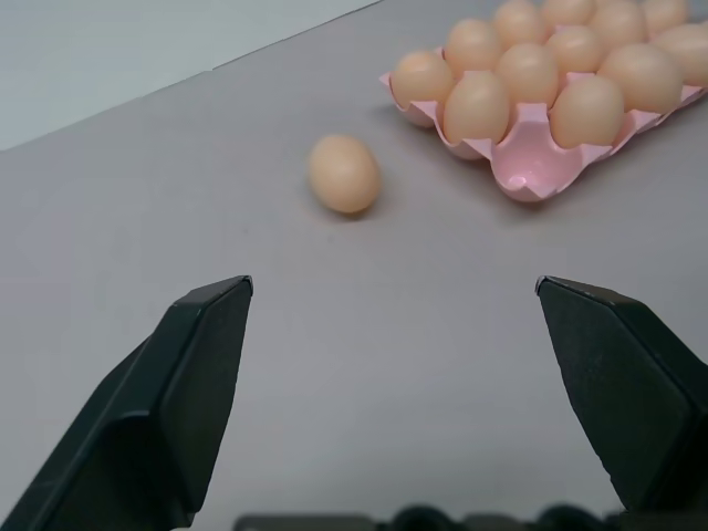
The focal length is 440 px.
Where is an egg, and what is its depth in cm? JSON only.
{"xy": [345, 177], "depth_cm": 21.7}
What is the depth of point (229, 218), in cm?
24.2
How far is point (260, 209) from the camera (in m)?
0.245
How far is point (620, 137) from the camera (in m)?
0.241
